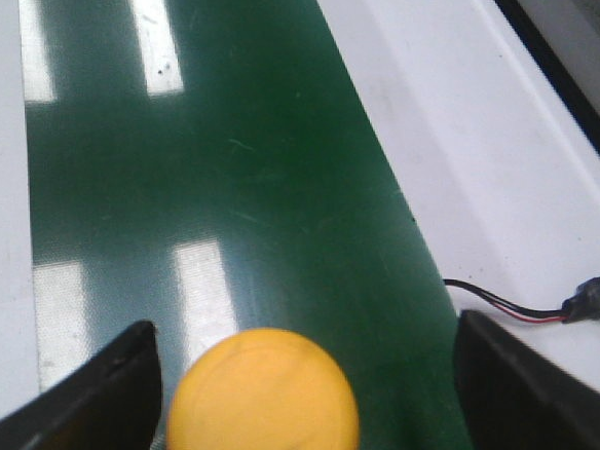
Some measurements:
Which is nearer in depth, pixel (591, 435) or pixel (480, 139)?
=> pixel (591, 435)
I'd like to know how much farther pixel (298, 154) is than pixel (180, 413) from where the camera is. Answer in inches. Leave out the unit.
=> 4.5
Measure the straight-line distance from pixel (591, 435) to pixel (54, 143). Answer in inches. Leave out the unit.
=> 8.2
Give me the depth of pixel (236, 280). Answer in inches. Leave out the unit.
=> 7.5
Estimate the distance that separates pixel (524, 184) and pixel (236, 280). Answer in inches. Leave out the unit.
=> 8.3
